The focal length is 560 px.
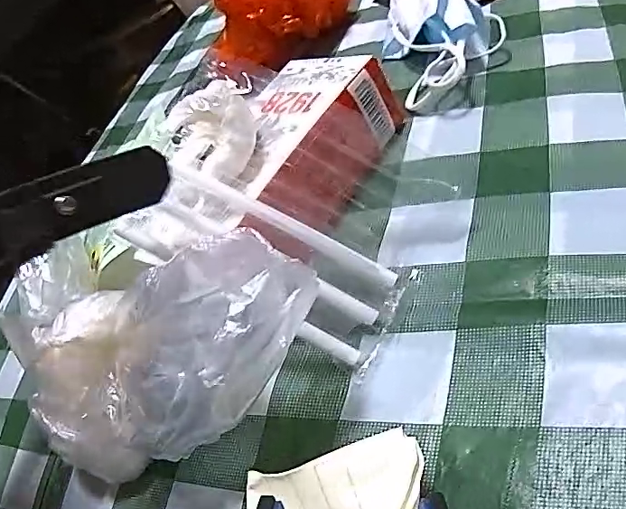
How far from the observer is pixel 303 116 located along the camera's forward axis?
0.703 feet

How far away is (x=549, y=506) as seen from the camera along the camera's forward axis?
0.119 m

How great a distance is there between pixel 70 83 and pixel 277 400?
0.568 m

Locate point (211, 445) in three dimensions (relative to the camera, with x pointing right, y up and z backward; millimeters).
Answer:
(-36, -65, -183)

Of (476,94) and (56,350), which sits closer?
(56,350)

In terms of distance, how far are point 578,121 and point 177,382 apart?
176mm

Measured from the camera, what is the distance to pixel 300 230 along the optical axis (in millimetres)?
195

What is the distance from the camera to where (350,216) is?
0.728 feet

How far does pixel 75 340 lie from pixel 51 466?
8.6cm

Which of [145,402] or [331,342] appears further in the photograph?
[331,342]

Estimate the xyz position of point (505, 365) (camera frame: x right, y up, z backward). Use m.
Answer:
(0.055, -0.031, -0.150)

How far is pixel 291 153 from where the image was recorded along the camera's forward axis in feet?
0.659

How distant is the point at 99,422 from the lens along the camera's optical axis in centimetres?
17.3

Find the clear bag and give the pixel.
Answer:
[166, 345]

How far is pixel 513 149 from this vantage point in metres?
0.205

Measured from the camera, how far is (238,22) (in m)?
0.318

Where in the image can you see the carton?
[319,127]

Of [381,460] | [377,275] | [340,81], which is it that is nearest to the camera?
[381,460]
